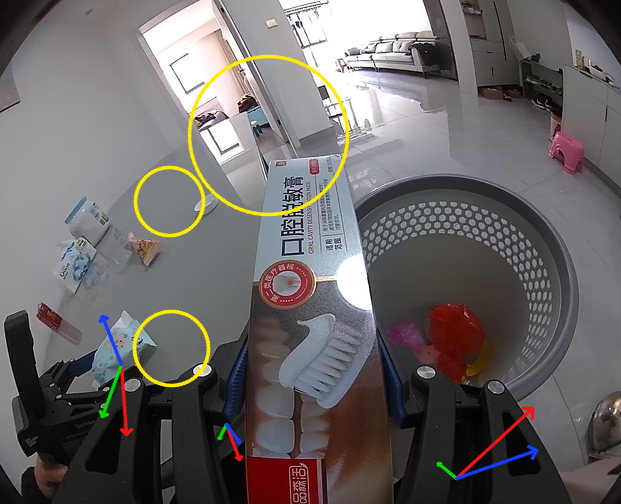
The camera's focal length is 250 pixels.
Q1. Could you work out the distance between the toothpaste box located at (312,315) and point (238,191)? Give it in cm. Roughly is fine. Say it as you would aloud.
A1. Thirty-one centimetres

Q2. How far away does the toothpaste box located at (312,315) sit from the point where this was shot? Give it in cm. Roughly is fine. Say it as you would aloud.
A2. Ten centimetres

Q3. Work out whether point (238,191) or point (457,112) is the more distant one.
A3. Point (457,112)

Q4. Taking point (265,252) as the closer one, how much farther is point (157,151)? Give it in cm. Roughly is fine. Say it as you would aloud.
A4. One hundred sixty-five centimetres

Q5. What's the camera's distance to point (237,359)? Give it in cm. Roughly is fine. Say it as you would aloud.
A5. Eight centimetres

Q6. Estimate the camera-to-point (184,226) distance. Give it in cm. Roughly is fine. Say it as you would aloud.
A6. Thirty-six centimetres

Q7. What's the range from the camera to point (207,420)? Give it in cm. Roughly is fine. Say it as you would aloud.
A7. Six centimetres

